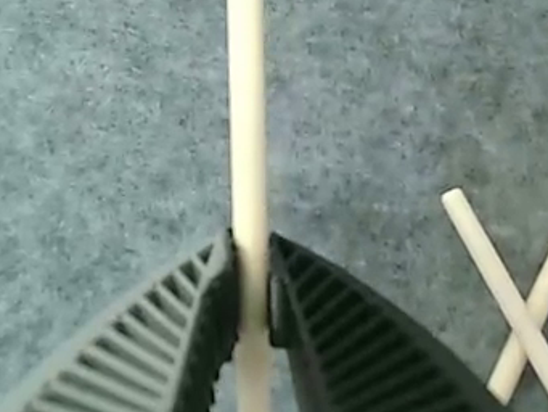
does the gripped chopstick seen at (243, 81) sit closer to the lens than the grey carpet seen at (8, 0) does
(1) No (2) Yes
2
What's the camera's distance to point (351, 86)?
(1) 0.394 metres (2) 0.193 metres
2
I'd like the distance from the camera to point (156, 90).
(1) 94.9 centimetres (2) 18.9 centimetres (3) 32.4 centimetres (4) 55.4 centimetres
2
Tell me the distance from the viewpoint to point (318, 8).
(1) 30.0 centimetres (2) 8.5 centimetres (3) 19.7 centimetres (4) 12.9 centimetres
3
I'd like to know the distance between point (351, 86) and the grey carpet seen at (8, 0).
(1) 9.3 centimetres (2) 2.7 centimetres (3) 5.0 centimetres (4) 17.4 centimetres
1
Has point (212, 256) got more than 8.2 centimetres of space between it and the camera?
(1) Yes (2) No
1
